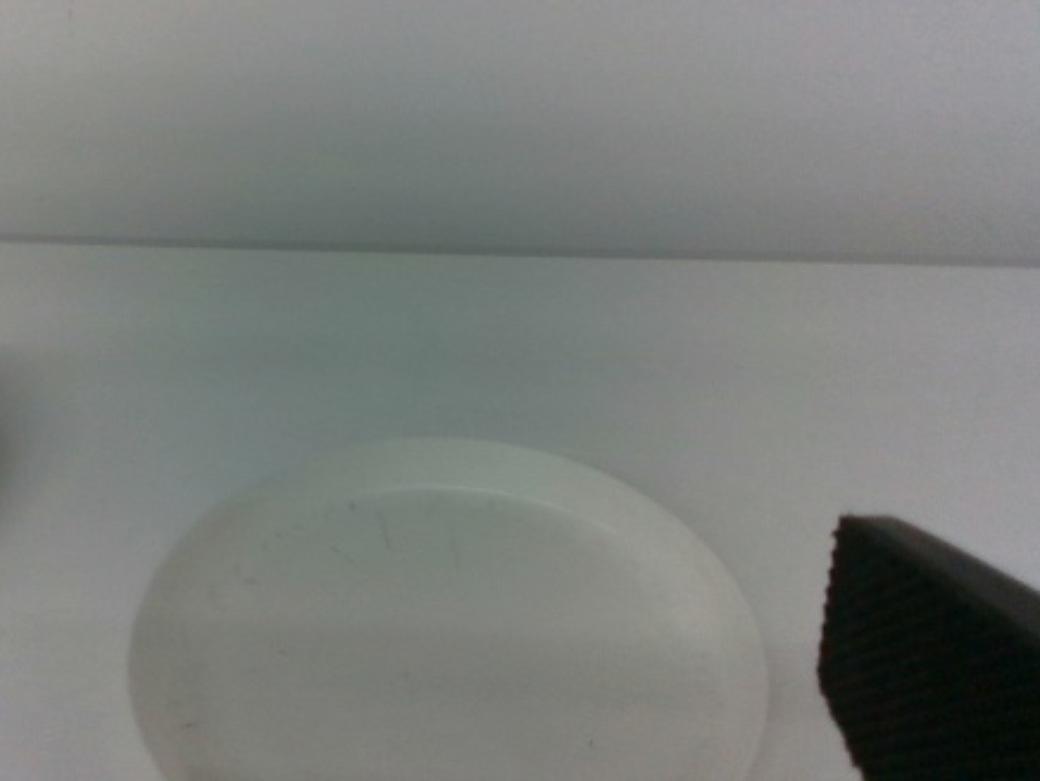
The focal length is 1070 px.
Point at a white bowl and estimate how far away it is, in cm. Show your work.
Location: (450, 615)
Endpoints: (139, 609), (750, 609)
Apparent size = 750 - 139 = 611 px
True size ≈ 19.4 cm
Depth = focal length · true size / apparent size = 1070 · 19.4 / 611 = 34.0 cm
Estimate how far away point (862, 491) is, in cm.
41.7
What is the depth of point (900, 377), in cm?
48.5
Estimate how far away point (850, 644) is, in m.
0.118
